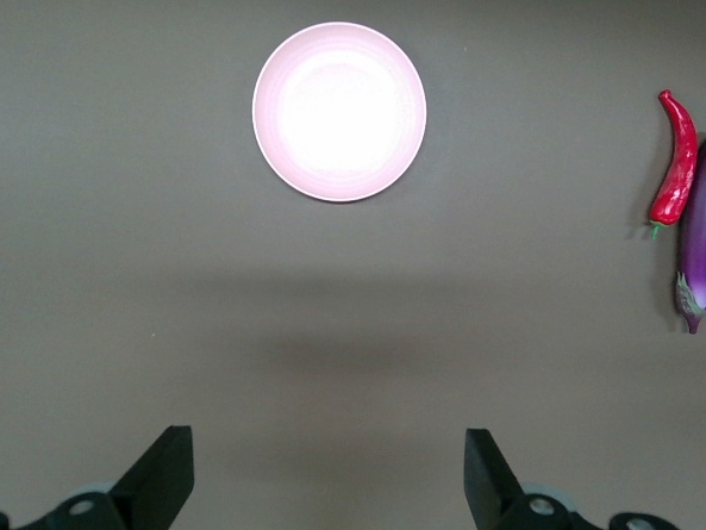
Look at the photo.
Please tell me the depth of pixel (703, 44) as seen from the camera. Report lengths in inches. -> 21.2 in
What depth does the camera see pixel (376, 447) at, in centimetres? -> 60.7 cm
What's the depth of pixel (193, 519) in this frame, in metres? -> 0.621 m
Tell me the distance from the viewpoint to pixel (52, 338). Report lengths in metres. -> 0.582 m
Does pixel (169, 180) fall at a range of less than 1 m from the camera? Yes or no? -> yes
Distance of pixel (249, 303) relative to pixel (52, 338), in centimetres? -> 25.3 cm
